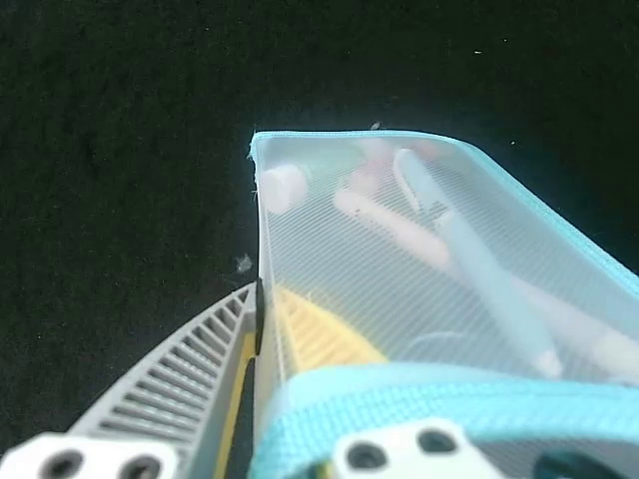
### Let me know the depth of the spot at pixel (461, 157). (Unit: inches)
10

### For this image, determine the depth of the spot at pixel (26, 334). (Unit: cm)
25

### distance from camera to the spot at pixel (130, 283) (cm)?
25

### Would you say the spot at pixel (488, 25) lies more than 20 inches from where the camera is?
no

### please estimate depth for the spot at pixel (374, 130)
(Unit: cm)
25

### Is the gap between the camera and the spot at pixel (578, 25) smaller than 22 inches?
yes

